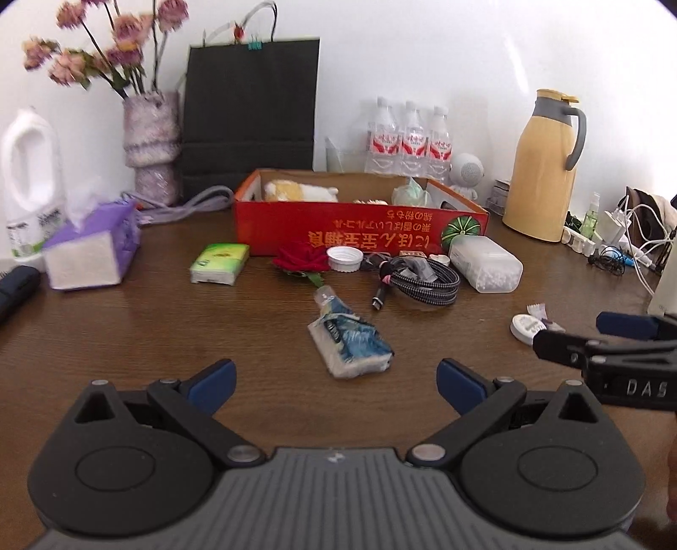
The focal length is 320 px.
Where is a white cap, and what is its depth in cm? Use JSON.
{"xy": [345, 258], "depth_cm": 35.2}
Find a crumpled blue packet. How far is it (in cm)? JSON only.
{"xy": [349, 341], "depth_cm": 22.3}
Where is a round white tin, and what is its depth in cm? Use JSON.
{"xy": [527, 326], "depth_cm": 26.4}
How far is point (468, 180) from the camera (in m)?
0.628
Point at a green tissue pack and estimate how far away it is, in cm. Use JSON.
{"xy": [220, 262], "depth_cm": 31.6}
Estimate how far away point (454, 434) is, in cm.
6.5
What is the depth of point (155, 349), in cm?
22.0
